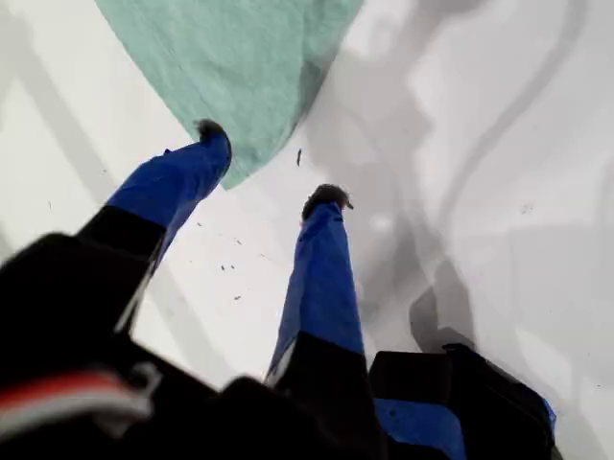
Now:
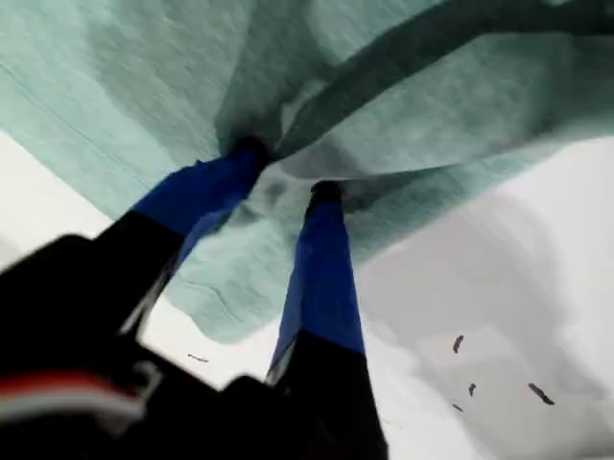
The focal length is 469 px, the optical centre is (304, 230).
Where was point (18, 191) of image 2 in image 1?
[93, 39]
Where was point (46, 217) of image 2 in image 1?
[102, 60]
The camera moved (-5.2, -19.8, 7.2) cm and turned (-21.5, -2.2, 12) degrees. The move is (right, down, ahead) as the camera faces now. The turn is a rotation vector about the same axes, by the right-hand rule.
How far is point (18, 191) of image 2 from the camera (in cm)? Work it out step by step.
In image 1: (93, 39)
Lens distortion: small
Corrected for the turn = (93, 39) rotated by (21.5, 2.2, -12) degrees = (2, -143)
Parallax in y = -143 − 191 = -334 px
Pixels from centre = -143 − 230 = -373 px
Depth = (focal length × move down − pixels from centre × move ahead) / parallax = (469 × (-19.8) − (-373) × 7.2) / (-334) = (-9286.2 − (-2685.6)) / (-334) = -6600.6 / (-334) = 19.8 cm
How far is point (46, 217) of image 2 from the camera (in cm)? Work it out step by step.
In image 1: (102, 60)
Lens distortion: small
Corrected for the turn = (102, 60) rotated by (21.5, 2.2, -12) degrees = (23, -115)
Parallax in y = -115 − 217 = -332 px
Pixels from centre = -115 − 230 = -345 px
Depth = (focal length × move down − pixels from centre × move ahead) / parallax = (469 × (-19.8) − (-345) × 7.2) / (-332) = (-9286.2 − (-2484)) / (-332) = -6802.2 / (-332) = 20.5 cm
